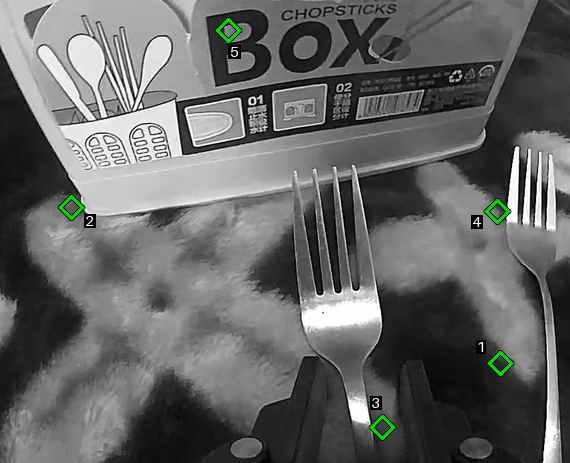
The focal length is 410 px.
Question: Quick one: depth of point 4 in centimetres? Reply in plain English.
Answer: I'd estimate 15.0 cm.

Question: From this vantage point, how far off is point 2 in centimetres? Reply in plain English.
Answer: Around 16.3 cm.

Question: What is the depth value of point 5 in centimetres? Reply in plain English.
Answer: It's roughly 10.3 cm from the lens.

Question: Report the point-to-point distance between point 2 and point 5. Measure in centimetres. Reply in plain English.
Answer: My estimate is 10.7 cm.

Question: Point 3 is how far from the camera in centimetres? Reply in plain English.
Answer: It's about 10.5 cm away.

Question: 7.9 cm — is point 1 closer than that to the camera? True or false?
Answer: false

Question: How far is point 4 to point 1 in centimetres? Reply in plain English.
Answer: The distance is about 6.6 cm.

